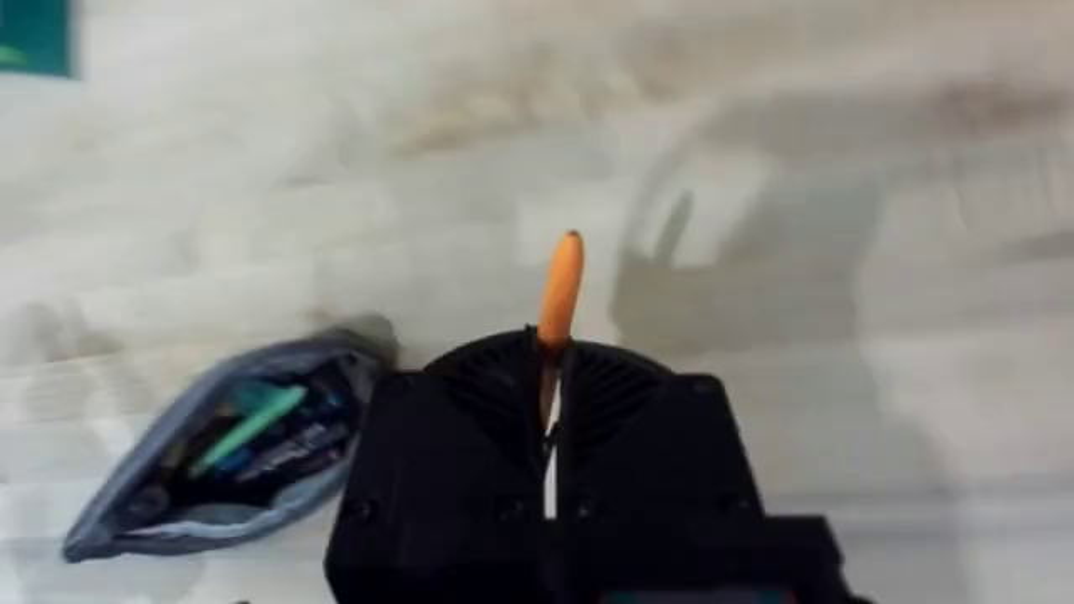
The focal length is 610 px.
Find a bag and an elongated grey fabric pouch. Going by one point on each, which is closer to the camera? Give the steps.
Bag: pixel (237, 462), depth ≈ 38.2 cm
Elongated grey fabric pouch: pixel (213, 525), depth ≈ 32.7 cm
Compare the depths: 32.7 < 38.2
Answer: elongated grey fabric pouch
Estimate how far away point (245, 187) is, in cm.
40.1
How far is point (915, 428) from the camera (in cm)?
32.4
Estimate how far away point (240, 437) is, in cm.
38.0
